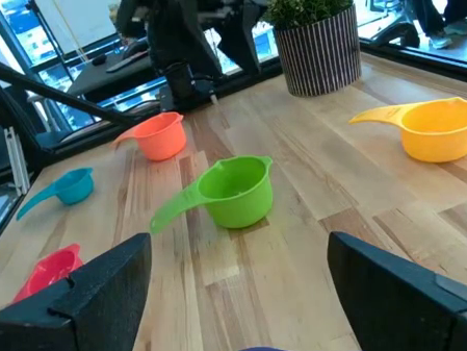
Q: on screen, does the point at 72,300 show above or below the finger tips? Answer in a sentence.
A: The point at 72,300 appears below the finger tips in the image.
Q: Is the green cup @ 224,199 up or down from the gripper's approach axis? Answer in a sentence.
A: Move down.
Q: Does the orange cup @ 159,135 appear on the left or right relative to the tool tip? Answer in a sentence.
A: That's left.
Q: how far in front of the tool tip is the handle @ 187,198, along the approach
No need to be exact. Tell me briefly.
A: Roughly 9 inches ahead of the tips.
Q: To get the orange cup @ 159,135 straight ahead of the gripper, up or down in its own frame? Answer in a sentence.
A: The gripper should go down.
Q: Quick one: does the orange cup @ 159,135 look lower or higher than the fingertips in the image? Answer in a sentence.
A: In the image, the orange cup @ 159,135 appears higher than the fingertips.
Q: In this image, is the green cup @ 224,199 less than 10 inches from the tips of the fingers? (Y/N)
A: Y.
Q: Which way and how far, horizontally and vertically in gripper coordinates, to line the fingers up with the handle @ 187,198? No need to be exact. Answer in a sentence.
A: Go 1 inch to the left and 3 inches down.
